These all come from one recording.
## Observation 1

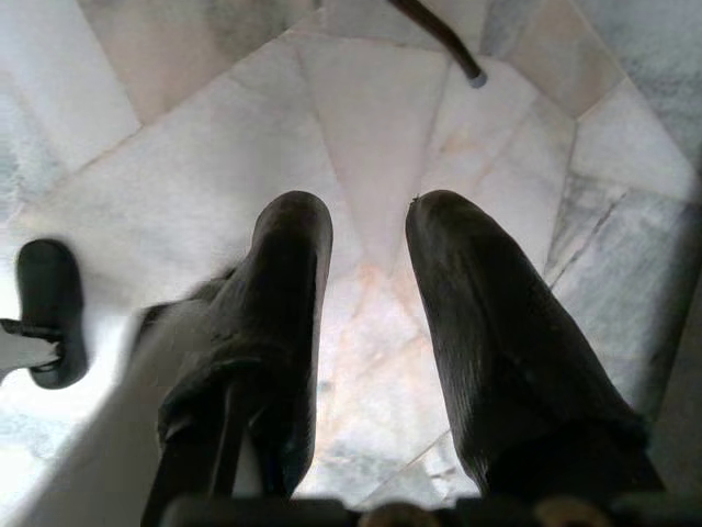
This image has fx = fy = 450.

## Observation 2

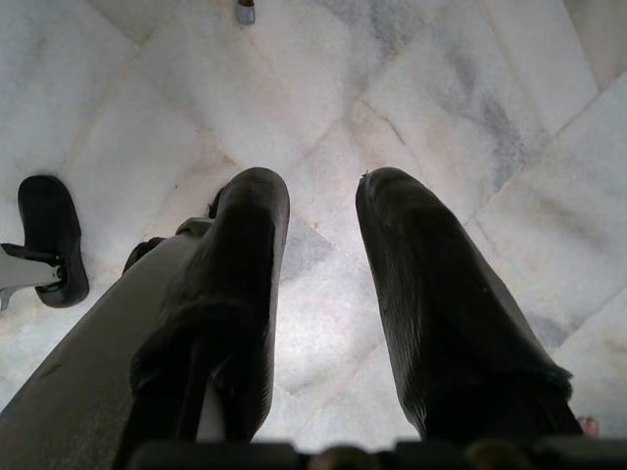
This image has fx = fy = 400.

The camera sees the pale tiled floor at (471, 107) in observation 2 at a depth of 65.3 cm.
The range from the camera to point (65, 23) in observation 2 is 56.1 cm.
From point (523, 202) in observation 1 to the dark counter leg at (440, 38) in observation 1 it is 28.5 cm.
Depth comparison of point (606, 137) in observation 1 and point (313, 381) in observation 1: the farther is point (606, 137) in observation 1.
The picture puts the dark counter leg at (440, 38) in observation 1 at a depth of 66.3 cm.
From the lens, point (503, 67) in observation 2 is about 64.9 cm away.
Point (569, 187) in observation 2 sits 70.1 cm from the camera.
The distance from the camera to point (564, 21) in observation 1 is 69.4 cm.
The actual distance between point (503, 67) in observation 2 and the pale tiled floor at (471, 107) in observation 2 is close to 8.4 cm.
